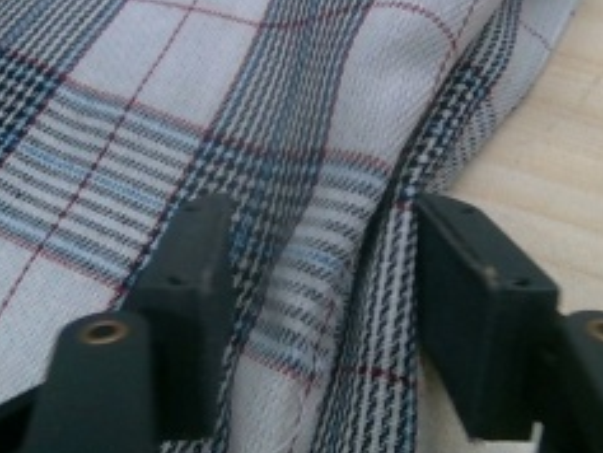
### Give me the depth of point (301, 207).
approximately 9.3 cm

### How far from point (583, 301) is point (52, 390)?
approximately 9.6 cm

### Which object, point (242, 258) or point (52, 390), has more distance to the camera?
point (242, 258)

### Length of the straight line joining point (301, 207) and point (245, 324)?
approximately 2.1 cm

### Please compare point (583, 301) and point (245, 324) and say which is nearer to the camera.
point (245, 324)

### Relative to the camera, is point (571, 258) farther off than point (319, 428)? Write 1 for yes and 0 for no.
1

